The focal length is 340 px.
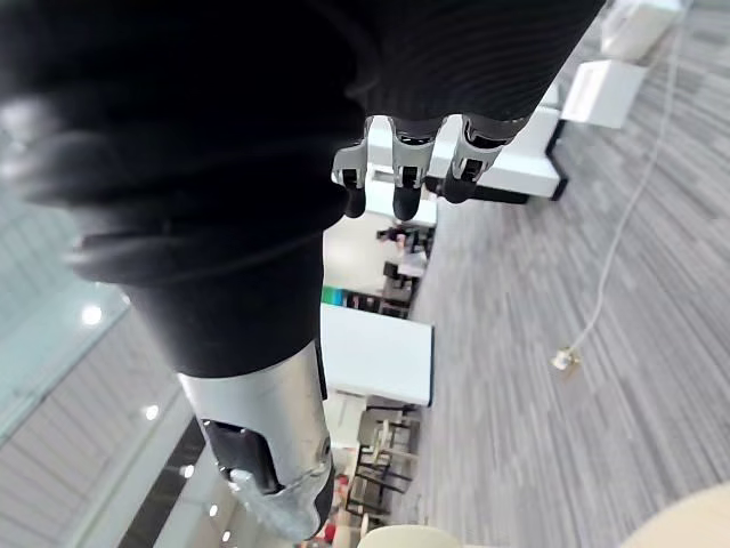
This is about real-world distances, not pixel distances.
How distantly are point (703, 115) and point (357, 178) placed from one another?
46.56 inches

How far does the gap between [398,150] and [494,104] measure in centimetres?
7.9

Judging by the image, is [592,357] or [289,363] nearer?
[289,363]

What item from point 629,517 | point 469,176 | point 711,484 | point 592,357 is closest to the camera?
point 469,176

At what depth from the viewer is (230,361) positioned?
0.063 meters

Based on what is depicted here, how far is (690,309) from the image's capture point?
827 mm

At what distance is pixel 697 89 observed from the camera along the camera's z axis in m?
0.891

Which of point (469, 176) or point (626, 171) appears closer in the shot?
point (469, 176)

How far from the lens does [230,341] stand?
0.062 meters

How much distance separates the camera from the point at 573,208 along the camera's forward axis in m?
1.440

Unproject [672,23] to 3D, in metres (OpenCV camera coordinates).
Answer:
(0.952, -0.796, 1.004)

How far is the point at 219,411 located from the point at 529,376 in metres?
1.766

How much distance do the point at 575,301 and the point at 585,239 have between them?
0.797 feet

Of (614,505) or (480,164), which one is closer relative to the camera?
(480,164)

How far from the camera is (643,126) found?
1.081m

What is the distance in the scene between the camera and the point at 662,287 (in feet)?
3.031

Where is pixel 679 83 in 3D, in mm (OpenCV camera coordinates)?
(915, -577, 957)

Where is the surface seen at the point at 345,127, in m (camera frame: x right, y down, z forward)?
(-0.002, -0.028, 0.060)

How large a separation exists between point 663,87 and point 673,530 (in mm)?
1247

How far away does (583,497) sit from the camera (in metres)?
1.085

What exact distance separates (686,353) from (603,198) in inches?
25.38

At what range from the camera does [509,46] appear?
2.53 inches

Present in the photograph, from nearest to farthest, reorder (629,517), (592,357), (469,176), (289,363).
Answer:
1. (289,363)
2. (469,176)
3. (629,517)
4. (592,357)
